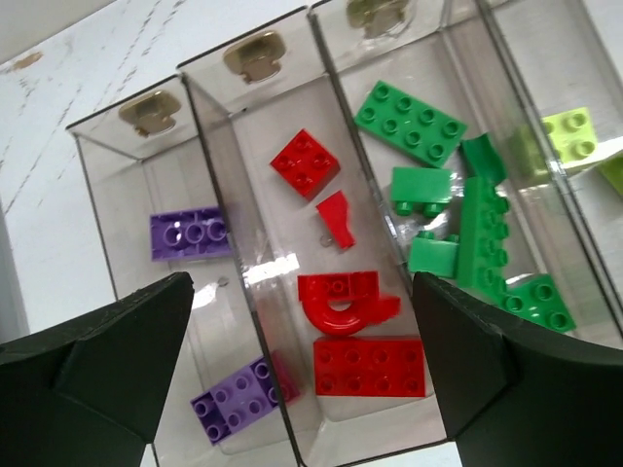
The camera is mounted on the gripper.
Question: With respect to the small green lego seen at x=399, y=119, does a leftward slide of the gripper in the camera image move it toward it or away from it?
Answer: away from it

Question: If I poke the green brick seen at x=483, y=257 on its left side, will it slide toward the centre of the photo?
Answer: no

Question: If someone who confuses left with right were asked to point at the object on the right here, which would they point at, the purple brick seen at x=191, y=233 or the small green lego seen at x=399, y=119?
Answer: the purple brick

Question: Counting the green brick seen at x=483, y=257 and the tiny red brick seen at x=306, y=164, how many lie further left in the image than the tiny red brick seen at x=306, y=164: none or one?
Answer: none

